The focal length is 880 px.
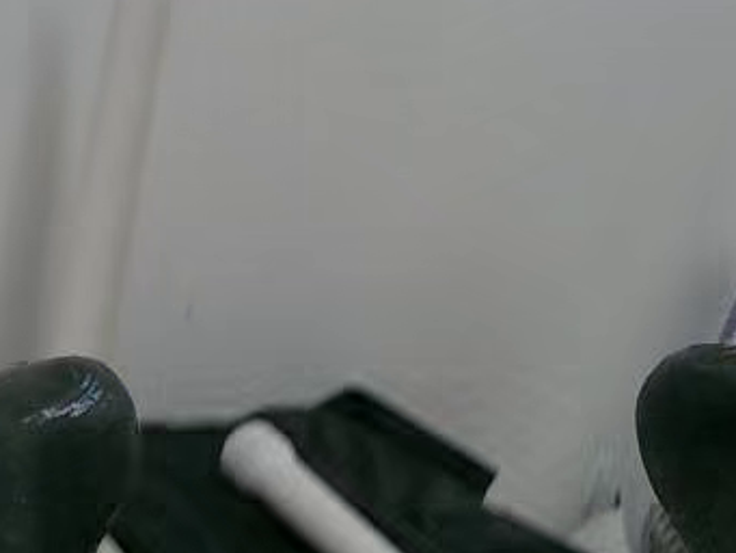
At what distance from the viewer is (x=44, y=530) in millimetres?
73

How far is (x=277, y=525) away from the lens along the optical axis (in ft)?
1.910

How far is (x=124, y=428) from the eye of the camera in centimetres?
9.2

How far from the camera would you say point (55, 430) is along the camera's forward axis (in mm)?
78

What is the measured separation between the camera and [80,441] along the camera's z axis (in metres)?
0.082

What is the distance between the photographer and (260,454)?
1.990 feet

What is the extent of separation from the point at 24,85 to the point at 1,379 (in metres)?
0.453

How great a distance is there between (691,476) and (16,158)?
0.479 metres

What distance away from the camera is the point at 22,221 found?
0.509m

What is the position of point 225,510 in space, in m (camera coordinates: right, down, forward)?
(-0.099, 0.162, 0.595)

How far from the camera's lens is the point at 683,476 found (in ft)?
0.306

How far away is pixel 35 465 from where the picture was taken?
73 mm

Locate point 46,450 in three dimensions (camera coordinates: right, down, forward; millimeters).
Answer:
(-29, 15, 76)

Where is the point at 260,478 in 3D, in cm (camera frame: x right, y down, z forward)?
(-7.3, 13.7, 58.6)
